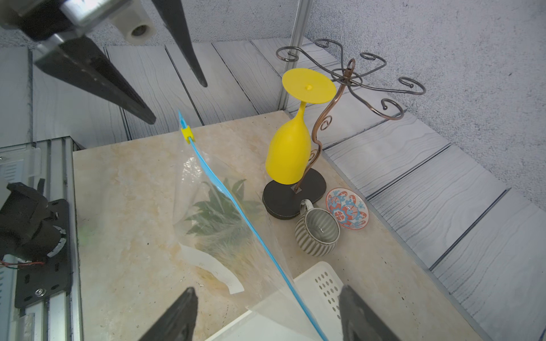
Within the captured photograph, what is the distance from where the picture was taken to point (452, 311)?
441 millimetres

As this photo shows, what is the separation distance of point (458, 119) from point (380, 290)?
0.397 m

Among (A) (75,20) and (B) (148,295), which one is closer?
(A) (75,20)

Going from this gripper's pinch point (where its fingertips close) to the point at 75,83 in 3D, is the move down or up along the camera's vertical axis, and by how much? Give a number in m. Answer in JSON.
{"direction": "up", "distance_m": 0.112}

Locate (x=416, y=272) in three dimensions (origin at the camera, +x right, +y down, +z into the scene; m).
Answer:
(0.368, 0.220, 0.479)

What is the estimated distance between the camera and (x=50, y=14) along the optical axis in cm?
11.4

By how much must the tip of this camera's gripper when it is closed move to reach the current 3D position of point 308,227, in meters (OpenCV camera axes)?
(0.092, 0.058, 0.360)

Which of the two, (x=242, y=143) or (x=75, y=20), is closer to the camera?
(x=75, y=20)

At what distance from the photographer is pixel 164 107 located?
62.3 centimetres

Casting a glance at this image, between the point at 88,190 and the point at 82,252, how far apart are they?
147 mm

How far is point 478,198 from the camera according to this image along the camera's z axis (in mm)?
409

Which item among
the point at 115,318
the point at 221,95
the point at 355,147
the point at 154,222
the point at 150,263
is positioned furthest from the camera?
the point at 221,95

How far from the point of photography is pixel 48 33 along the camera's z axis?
11.8 cm

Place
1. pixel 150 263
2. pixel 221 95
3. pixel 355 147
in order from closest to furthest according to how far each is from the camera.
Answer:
pixel 150 263 → pixel 355 147 → pixel 221 95

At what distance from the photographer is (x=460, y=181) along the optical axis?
1.407 ft

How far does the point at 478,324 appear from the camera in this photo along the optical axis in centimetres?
43.4

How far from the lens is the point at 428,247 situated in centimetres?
49.3

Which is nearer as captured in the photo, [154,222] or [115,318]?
[115,318]

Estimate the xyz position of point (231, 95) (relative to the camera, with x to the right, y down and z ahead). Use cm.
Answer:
(-13.6, -27.7, 68.7)

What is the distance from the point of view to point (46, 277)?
344mm

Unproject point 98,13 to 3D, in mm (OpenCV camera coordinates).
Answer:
(-108, -97, 121)

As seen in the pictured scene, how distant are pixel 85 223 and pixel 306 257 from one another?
498 millimetres

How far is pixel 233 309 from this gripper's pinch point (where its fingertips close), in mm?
342

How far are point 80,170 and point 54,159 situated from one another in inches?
2.84

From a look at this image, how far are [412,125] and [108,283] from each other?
749 mm

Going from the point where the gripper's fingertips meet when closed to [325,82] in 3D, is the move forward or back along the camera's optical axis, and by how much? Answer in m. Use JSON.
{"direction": "forward", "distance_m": 0.167}

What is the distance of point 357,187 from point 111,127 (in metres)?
0.785
